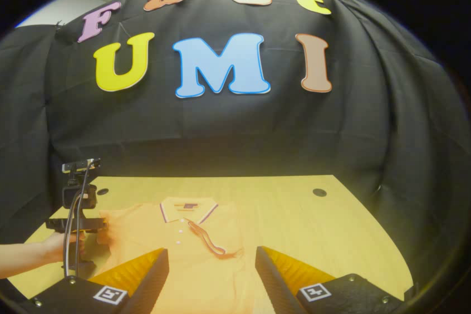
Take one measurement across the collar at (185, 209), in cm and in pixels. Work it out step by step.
Real size ≈ 15.5 cm
Endpoints: (160, 209), (213, 210)
Size in the image = √((213 - 160)² + (210 - 209)²) = 53 px
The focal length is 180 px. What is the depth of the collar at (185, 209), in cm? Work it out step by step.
Distance from the camera = focal length × real size / size in the image = 180 × 15.5 / 53 = 52.6 cm
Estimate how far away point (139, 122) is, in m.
0.664
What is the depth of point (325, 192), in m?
0.547
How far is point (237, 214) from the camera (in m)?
0.488
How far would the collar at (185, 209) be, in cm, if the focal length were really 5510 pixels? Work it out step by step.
Distance from the camera = focal length × real size / size in the image = 5510 × 15.5 / 53 = 1611.4 cm
